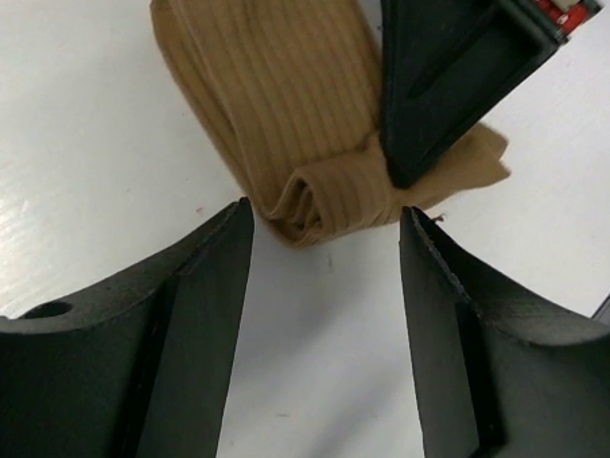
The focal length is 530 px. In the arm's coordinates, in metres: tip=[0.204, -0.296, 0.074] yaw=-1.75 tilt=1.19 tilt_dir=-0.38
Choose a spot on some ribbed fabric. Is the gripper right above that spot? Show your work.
Ribbed fabric: pixel (264, 38)
Going straight down, the gripper lands at: (266, 233)
Error right in the image ≈ -0.008 m
Error up in the image ≈ 0.074 m
Image right, in the arm's axes = (cos(yaw), sin(yaw)) = (cos(-1.75), sin(-1.75)) = (-0.178, -0.984)
Image up, in the arm's axes = (-sin(yaw), cos(yaw)) = (0.984, -0.178)
Move = error right · image right + error up · image up = -0.008 · (-0.178, -0.984) + 0.074 · (0.984, -0.178) = (0.074, -0.005) m
Goal = tip + move = (0.204, -0.296) + (0.074, -0.005) = (0.278, -0.301) m
Length of the move = √(0.074² + (-0.005)²) = 0.074 m
Lined up (within 0.02 m)? 0.074 ≥ 0.02, so no
